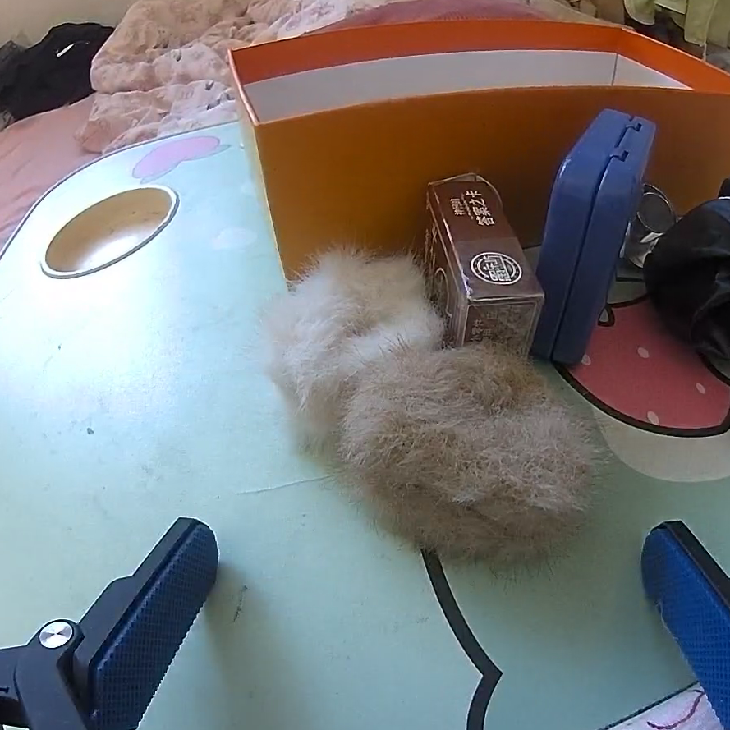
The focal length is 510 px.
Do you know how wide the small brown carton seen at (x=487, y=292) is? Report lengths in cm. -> Probably around 2.6 cm.
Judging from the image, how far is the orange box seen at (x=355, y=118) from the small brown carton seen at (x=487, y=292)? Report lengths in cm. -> The distance is about 6.5 cm.
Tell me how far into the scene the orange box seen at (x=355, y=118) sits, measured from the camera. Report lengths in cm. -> About 12.7 cm from the camera.
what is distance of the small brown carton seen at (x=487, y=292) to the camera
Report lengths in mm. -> Maybe 113 mm.
